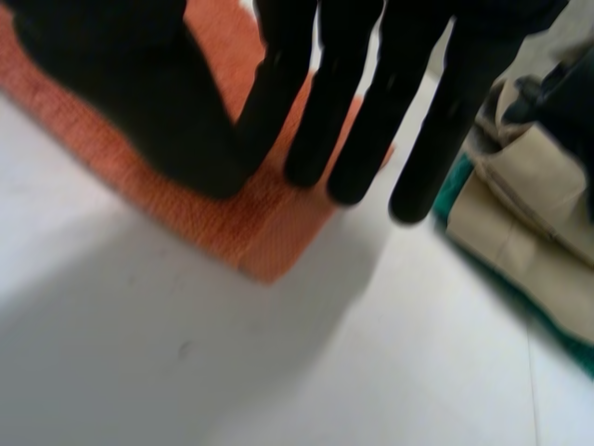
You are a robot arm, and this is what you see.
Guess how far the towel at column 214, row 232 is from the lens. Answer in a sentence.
The towel at column 214, row 232 has a depth from the camera of 13.8 cm.
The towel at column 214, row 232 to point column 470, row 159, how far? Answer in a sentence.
The direct distance between the towel at column 214, row 232 and point column 470, row 159 works out to 17.0 cm.
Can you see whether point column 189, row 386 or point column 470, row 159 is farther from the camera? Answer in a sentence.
Of point column 189, row 386 and point column 470, row 159, the more remote from the camera is point column 470, row 159.
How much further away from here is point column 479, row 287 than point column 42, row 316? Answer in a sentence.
Along the optical axis, point column 479, row 287 is offset behind point column 42, row 316 by 11.0 cm.
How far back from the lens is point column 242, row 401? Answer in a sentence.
From the lens, point column 242, row 401 is about 11.1 cm away.
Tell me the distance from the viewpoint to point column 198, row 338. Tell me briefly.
Point column 198, row 338 sits 11.6 cm from the camera.
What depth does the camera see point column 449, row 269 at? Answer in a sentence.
Point column 449, row 269 lies at roughly 20.8 cm from the camera.
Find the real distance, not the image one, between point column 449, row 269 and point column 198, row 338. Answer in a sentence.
In the real scene, point column 449, row 269 and point column 198, row 338 are separated by 15.1 cm, point to point.
